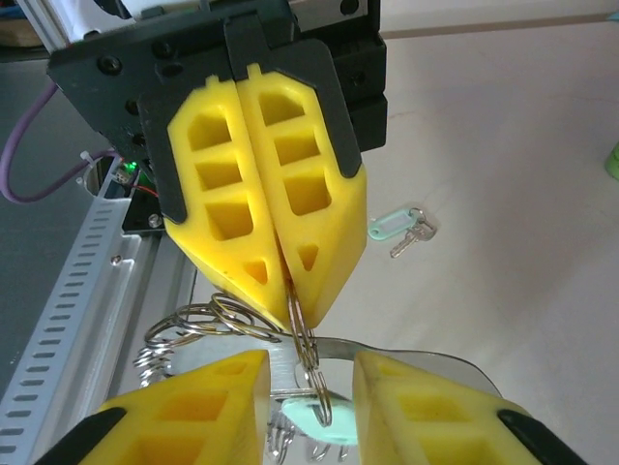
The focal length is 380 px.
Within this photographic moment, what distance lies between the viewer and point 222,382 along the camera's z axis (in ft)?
0.242

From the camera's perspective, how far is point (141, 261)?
35.3 centimetres

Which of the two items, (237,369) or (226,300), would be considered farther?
(226,300)

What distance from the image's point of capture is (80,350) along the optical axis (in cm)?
30.2

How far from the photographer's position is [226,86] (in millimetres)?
98

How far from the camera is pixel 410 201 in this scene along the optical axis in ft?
1.221

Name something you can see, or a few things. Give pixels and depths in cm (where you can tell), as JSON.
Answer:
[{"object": "mint key", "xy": [308, 418]}, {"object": "bench", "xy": [513, 137], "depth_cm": 41.9}, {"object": "spare key", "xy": [398, 226], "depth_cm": 35.3}, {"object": "keyring", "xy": [305, 355]}]

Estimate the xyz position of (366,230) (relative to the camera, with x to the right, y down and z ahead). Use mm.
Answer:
(15, -1, 100)

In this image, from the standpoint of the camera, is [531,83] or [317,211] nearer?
[317,211]

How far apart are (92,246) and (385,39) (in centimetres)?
52.2

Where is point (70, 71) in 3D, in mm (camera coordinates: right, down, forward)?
(-66, -45, 105)

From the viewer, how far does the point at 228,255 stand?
3.49 inches

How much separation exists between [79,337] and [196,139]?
0.286m

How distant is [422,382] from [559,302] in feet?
0.928

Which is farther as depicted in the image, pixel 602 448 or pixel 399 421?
pixel 602 448

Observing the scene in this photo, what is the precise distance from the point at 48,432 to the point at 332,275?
0.288 metres

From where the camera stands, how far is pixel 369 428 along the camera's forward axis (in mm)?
75

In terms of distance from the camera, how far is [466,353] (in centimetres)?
27.6
